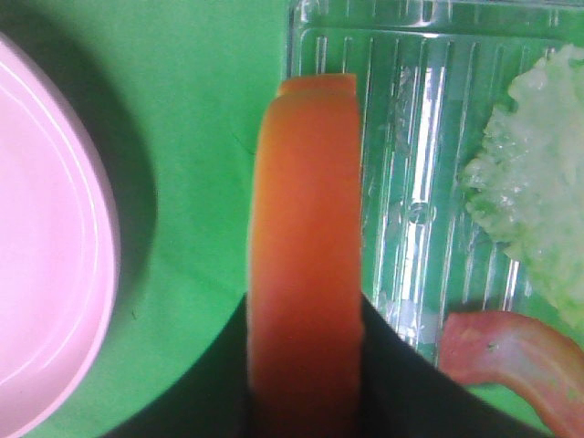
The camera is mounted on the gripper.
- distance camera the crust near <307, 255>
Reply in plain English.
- The crust near <307, 255> sits about 7.4 cm away.
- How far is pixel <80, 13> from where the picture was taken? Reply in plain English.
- Its depth is about 18.8 cm.
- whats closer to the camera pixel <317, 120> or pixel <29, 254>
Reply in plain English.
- Pixel <317, 120> sits closer.
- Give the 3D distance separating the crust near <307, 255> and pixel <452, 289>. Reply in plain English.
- Roughly 17.5 cm.
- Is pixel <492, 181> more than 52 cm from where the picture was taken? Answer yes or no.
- No
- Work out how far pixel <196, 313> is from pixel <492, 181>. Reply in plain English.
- Roughly 15.5 cm.
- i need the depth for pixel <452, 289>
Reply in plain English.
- Around 22.8 cm.
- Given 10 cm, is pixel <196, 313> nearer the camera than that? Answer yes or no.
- No
